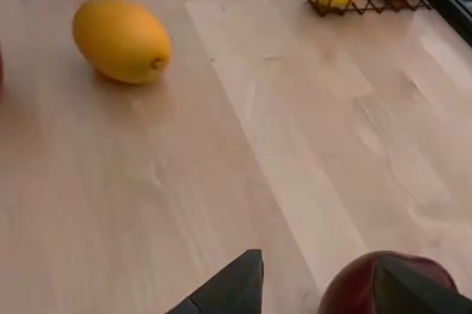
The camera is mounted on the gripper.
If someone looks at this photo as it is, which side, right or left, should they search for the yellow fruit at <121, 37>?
Left.
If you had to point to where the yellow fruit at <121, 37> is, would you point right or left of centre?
Left.
